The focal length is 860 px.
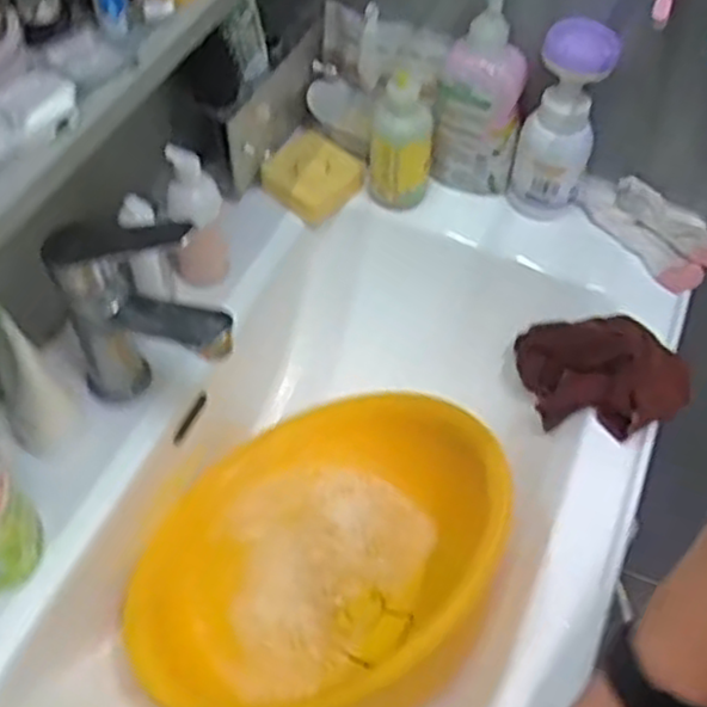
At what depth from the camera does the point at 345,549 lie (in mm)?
775

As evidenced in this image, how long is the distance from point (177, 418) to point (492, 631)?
315mm

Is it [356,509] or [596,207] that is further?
[596,207]

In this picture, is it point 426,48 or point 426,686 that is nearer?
point 426,686

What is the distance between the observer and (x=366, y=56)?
2.851ft

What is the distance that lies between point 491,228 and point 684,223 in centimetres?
19.9

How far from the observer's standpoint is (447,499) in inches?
29.09

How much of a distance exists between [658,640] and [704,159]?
0.549 m

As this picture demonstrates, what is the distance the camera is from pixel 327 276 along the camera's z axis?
0.950m

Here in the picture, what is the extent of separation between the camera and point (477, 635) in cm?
68.2

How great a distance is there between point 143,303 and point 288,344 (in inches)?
14.51

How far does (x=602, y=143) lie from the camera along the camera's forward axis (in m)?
0.851

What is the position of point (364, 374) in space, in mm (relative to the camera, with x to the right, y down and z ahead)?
(13, 24, 994)

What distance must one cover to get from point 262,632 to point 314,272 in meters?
0.392

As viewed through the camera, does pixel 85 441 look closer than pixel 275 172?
Yes

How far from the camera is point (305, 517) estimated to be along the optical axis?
2.599 feet

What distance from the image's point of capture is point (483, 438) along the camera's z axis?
0.701 m

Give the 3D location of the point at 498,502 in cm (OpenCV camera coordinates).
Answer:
(11.0, 11.2, 65.4)

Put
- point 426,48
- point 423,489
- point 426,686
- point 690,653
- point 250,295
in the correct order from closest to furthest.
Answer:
point 690,653, point 426,686, point 423,489, point 426,48, point 250,295

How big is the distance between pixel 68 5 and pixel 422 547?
0.510 m

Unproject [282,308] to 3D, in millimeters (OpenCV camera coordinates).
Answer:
(-80, -51, 981)

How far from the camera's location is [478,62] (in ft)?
2.571

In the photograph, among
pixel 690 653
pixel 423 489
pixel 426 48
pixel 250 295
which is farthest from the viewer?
pixel 250 295
